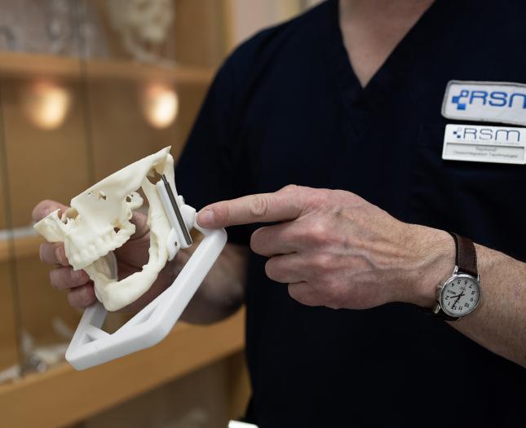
Does the wristwatch @ (459, 284) fit in 2 in of space side to side? True or false? true
Give your best guess for how wide the white 3d printed skull model @ (114, 229) is. 5 in
Please work out how wide the white watch dial @ (460, 295) is. 1 in
How about the silver watch case @ (449, 280), does it exceed 3 in across? True or false? false
So how far is the wristwatch @ (459, 284) from the white 3d printed skull model @ (114, 229)? 11 in
Estimate how far from the lens the wristwatch @ (459, 284) is. 26 in
